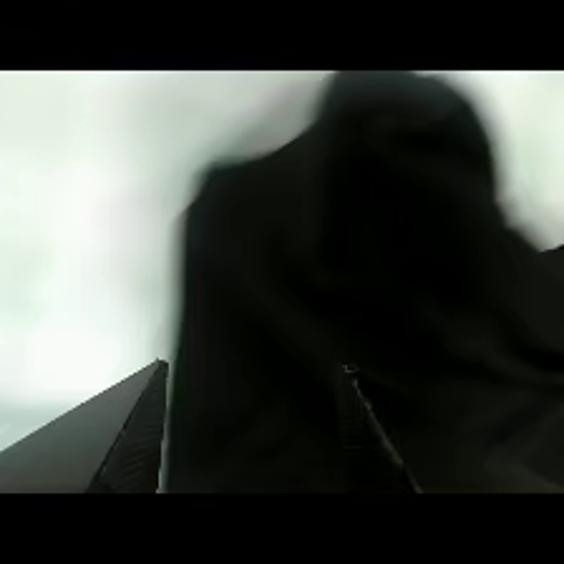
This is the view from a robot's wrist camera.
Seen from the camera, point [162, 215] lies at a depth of 26.8 centimetres.
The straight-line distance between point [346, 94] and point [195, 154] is 8.8 centimetres.
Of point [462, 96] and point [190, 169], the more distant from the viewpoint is point [462, 96].
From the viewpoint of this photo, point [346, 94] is 30.4 centimetres away.
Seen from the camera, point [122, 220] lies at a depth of 25.9 centimetres.
